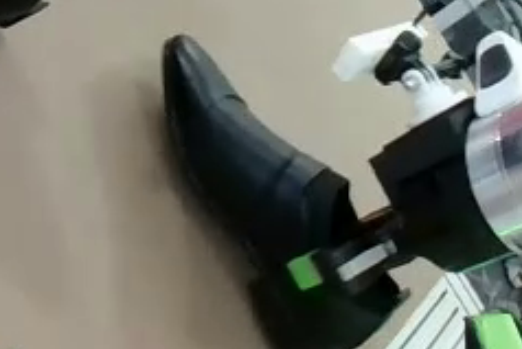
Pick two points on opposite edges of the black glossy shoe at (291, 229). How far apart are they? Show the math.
Physical size ≈ 25.9 cm
Edge pixels: (197, 42), (351, 348)
Apparent size = sqrt((351 - 197)^2 + (348 - 42)^2) = 343 px
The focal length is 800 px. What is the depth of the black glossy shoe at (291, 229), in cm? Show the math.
Distance from the camera = focal length * physical size / apparent size = 800 * 25.9 / 343 = 60.4 cm
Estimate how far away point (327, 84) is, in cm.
82.6
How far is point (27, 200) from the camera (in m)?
0.512
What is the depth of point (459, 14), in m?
2.592
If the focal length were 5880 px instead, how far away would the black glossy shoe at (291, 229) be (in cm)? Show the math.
Distance from the camera = focal length * physical size / apparent size = 5880 * 25.9 / 343 = 444.0 cm
